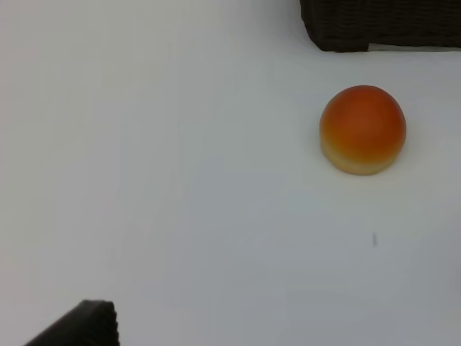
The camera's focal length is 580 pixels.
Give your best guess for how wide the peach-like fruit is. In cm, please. 6.4 cm
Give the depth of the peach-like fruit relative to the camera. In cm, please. 42.3 cm
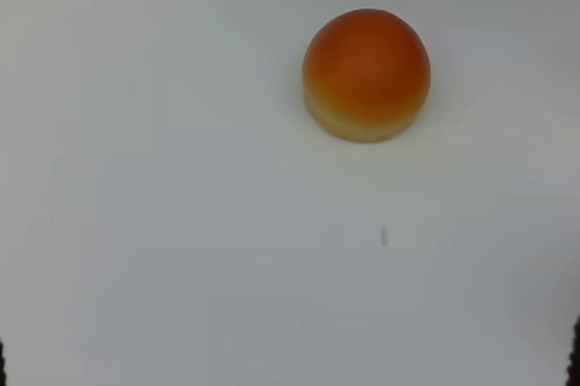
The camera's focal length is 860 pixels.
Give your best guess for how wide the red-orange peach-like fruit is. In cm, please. 6.4 cm
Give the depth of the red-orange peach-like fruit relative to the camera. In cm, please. 42.3 cm
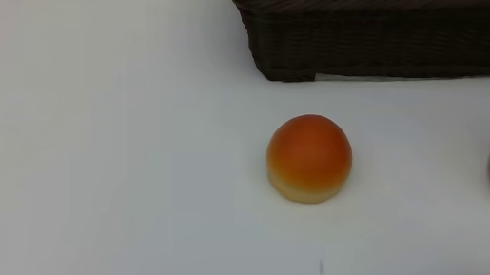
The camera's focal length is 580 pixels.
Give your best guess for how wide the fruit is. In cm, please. 6.4 cm
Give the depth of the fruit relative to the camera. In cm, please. 42.3 cm
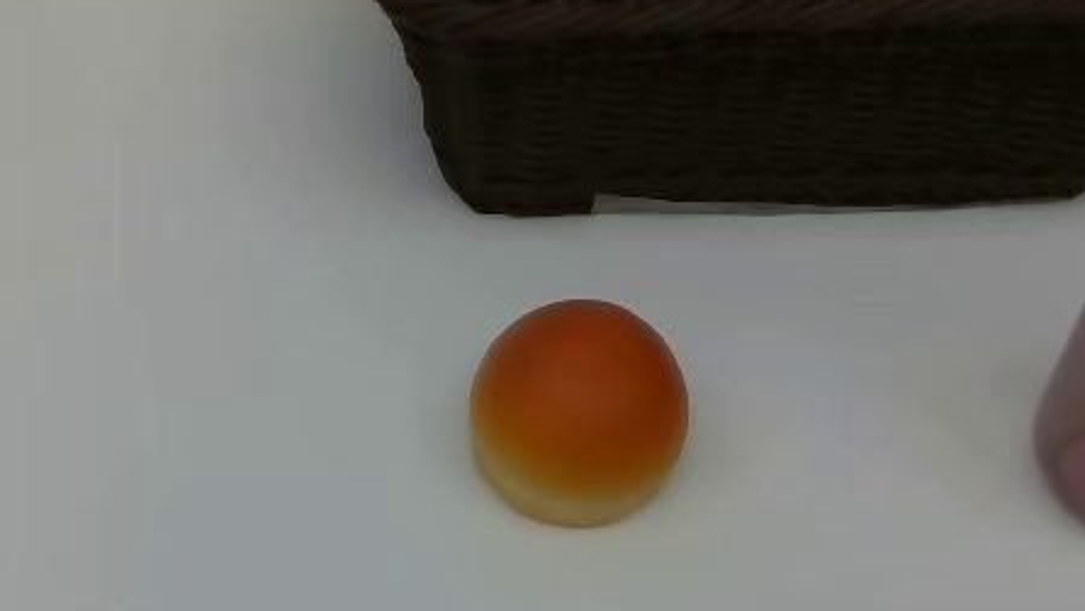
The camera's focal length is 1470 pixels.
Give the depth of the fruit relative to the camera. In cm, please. 42.4 cm
